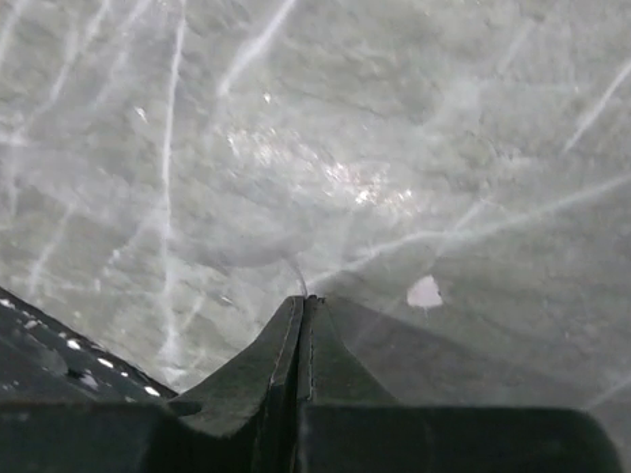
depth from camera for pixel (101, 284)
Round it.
19 centimetres.
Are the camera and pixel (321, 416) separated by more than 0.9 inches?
Yes.
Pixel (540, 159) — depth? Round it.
12 centimetres.
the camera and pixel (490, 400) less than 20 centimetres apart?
Yes.
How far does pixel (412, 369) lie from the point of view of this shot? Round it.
15 centimetres.
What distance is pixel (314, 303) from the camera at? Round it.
13 centimetres.
